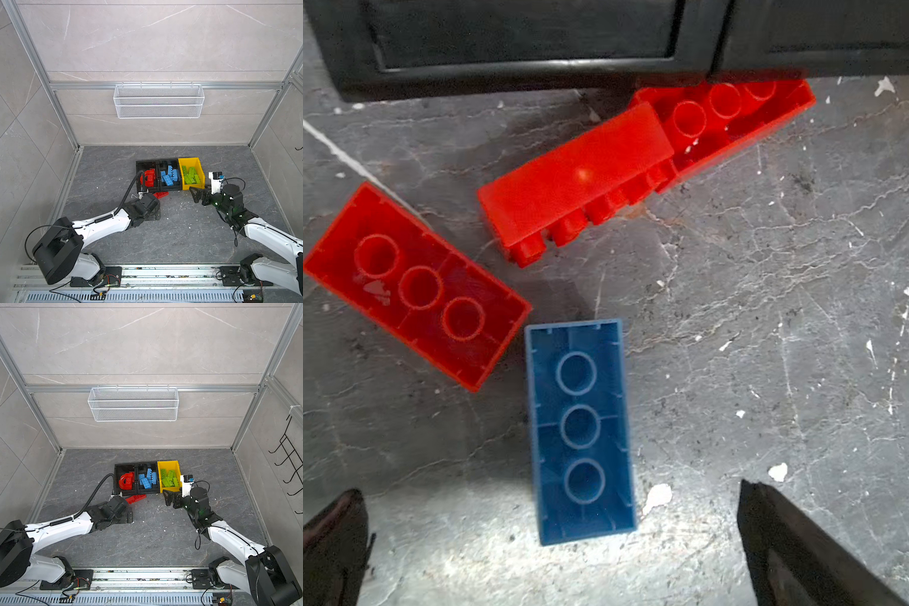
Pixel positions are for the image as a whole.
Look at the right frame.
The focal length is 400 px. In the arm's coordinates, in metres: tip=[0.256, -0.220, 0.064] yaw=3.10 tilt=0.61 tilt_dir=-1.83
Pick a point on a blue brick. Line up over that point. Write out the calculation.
Blue brick: pixel (579, 432)
Going straight down, the gripper lands at: (541, 478)
Error right in the image ≈ 0.013 m
Error up in the image ≈ 0.012 m
Image right, in the arm's axes = (cos(yaw), sin(yaw)) = (cos(3.10), sin(3.10)) = (-0.999, 0.042)
Image up, in the arm's axes = (-sin(yaw), cos(yaw)) = (-0.042, -0.999)
Move = error right × image right + error up × image up = 0.013 × (-0.999, 0.042) + 0.012 × (-0.042, -0.999) = (-0.013, -0.011) m
Goal = tip + move = (0.256, -0.220) + (-0.013, -0.011) = (0.243, -0.231) m
Length of the move = √((-0.013)² + (-0.011)²) = 0.017 m
Lined up to begin with (within 0.02 m)? 0.017 < 0.02, so yes
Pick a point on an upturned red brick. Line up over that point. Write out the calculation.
Upturned red brick: pixel (416, 287)
Going straight down, the gripper lands at: (541, 478)
Error right in the image ≈ -0.040 m
Error up in the image ≈ 0.056 m
Image right, in the arm's axes = (cos(yaw), sin(yaw)) = (cos(3.10), sin(3.10)) = (-0.999, 0.042)
Image up, in the arm's axes = (-sin(yaw), cos(yaw)) = (-0.042, -0.999)
Move = error right × image right + error up × image up = -0.040 × (-0.999, 0.042) + 0.056 × (-0.042, -0.999) = (0.038, -0.058) m
Goal = tip + move = (0.256, -0.220) + (0.038, -0.058) = (0.294, -0.278) m
Length of the move = √(0.038² + (-0.058)²) = 0.069 m
Lined up to begin with (within 0.02 m)? 0.069 ≥ 0.02, so no
